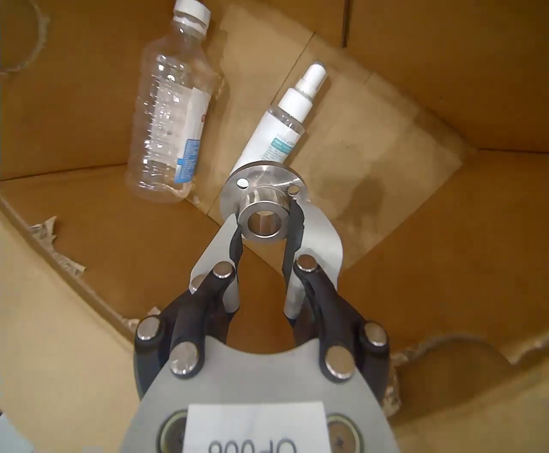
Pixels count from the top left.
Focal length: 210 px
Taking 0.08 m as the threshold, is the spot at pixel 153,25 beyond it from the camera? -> Yes
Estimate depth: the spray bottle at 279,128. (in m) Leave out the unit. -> 0.174
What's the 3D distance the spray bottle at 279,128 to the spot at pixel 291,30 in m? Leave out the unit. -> 0.090
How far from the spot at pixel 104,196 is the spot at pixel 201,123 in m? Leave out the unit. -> 0.118
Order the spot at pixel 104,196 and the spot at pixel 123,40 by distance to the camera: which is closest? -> spot at pixel 123,40
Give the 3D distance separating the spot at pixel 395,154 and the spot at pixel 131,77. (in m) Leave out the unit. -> 0.248
